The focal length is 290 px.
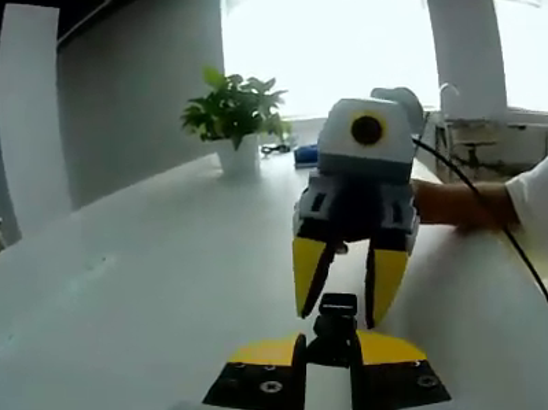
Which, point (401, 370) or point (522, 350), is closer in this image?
point (401, 370)

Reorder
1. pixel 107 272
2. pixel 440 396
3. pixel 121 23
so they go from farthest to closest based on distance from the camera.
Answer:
pixel 121 23, pixel 107 272, pixel 440 396

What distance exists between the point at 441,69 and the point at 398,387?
7.910 feet

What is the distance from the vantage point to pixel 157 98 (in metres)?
2.57

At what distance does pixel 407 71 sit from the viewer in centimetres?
197.1

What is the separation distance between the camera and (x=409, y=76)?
197.5cm

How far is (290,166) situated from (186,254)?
2.020ft

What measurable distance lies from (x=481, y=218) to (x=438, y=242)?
74 mm

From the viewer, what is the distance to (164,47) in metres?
2.41

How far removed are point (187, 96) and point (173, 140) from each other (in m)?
0.44

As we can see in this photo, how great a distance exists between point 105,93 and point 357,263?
3400 mm

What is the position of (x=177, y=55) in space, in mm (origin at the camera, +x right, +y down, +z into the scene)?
(-959, -1388, 2397)

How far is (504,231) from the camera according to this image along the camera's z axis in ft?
0.99

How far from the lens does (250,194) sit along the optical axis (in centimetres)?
71.3

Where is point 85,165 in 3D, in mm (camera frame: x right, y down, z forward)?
(-2372, -468, 3058)

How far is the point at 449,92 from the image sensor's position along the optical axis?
1836 mm

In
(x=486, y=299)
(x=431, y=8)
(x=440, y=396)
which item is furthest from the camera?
(x=431, y=8)

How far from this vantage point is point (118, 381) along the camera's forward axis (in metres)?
0.19

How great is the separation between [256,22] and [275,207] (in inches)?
89.18

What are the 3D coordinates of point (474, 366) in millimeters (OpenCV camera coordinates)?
(137, 119, 147)

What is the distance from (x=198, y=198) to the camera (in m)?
0.76

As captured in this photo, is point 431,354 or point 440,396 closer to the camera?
point 440,396

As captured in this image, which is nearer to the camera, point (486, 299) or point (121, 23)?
point (486, 299)
